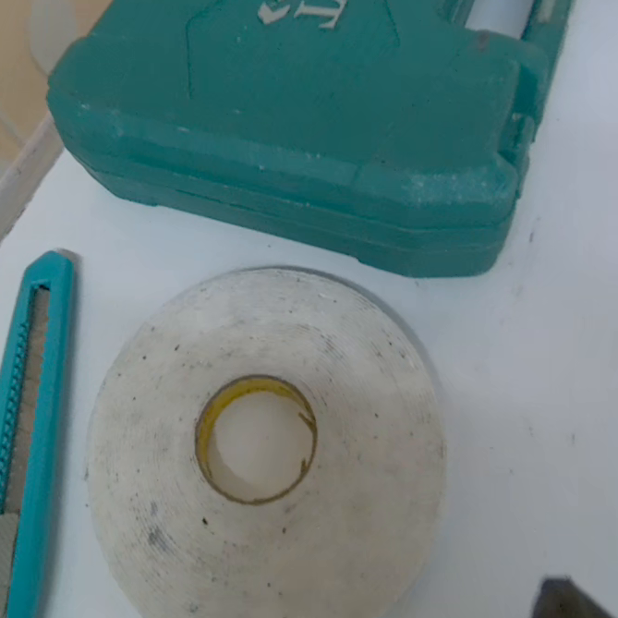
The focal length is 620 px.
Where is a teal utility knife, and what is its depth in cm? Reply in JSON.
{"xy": [8, 448], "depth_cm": 22.8}
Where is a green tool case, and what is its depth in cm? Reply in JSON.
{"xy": [316, 27], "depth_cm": 24.0}
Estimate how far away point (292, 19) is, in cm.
24.6
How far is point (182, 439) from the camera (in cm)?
21.6
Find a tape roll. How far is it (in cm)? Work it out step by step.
Location: (261, 465)
Edge pixels: (90, 465), (443, 465)
Size in the image = 443 − 90 = 353 px
Real size ≈ 11.9 cm
Distance = focal length × real size / size in the image = 620 × 11.9 / 353 = 20.9 cm
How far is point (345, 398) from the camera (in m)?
0.210
